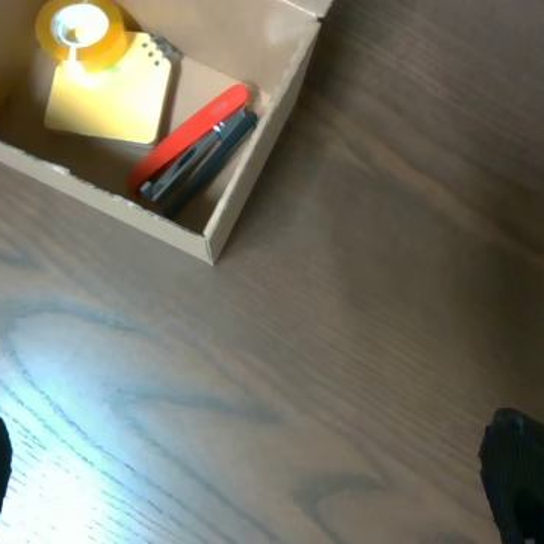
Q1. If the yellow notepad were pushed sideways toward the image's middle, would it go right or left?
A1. Right

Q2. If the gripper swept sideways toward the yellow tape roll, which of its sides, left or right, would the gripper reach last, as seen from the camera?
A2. Left

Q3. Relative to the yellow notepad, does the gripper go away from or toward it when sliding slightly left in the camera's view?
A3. Toward

